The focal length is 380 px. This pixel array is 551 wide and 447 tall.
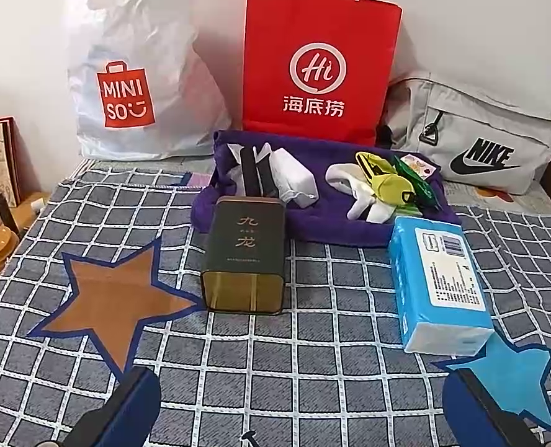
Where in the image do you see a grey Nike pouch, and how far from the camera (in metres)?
(482,144), 0.582 metres

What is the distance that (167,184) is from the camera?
1.809ft

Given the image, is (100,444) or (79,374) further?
(79,374)

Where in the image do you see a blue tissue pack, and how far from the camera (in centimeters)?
(439, 284), 35.8 centimeters

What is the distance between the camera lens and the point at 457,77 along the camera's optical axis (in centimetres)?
65.7

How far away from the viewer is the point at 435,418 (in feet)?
0.985

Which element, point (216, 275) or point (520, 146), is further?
point (520, 146)

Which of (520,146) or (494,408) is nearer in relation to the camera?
(494,408)

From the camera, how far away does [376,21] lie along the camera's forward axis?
498 mm

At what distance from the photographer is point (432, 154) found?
2.003 ft

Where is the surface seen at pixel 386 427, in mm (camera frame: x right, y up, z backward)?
(98, -180, -294)

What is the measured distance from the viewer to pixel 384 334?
0.376 meters

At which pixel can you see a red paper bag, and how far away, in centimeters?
[318, 70], 55.3 centimeters

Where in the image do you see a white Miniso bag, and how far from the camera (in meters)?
[134, 67], 0.467 meters

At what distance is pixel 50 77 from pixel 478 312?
85.6 cm

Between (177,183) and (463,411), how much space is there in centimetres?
51.9

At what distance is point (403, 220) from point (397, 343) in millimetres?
146

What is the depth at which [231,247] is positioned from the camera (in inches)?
14.62

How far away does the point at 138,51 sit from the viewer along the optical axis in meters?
0.456

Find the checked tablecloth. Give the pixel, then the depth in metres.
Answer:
[308,395], 0.318 metres

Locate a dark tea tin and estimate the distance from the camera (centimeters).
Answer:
(246, 256), 36.3 centimeters

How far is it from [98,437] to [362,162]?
50.7 centimetres

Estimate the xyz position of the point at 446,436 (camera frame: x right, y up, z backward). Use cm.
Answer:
(15.7, -19.4, -28.6)
